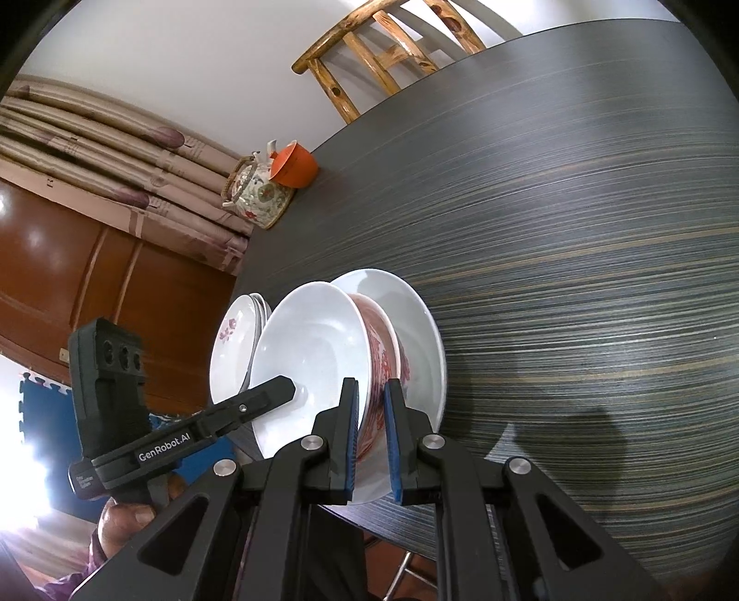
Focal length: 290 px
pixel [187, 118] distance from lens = 65 centimetres.
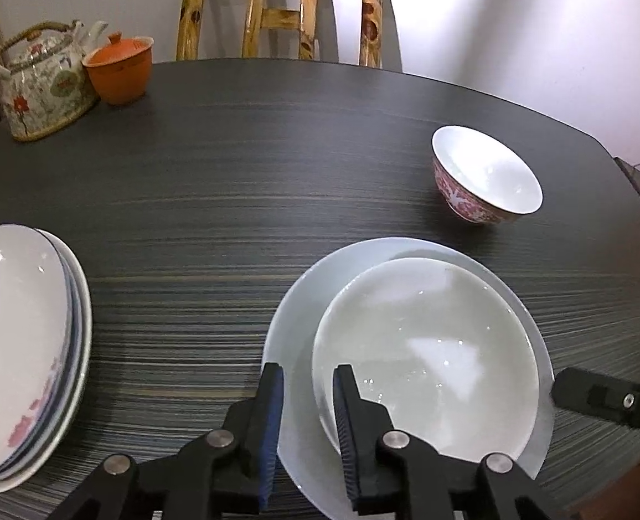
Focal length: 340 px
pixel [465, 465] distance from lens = 7 centimetres.
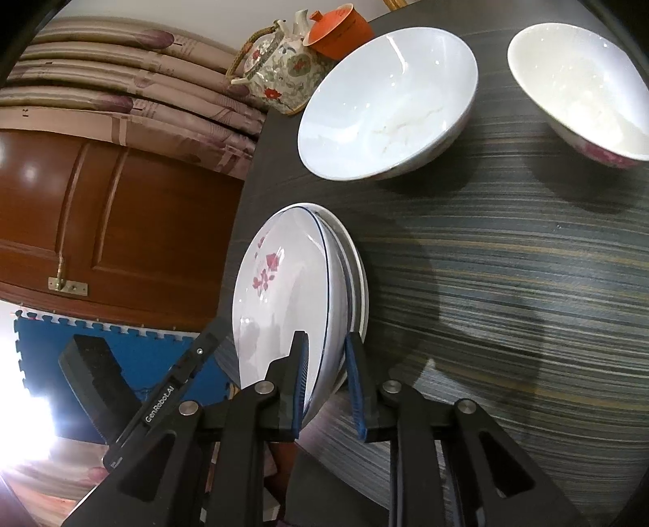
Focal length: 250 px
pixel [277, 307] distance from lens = 21 centimetres.
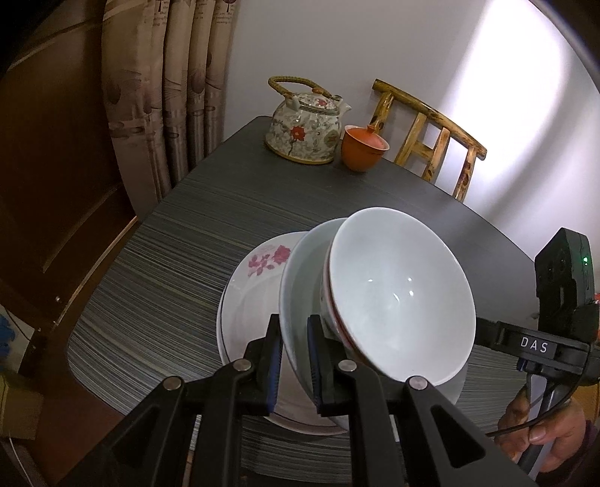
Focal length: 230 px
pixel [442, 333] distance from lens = 12 centimetres.
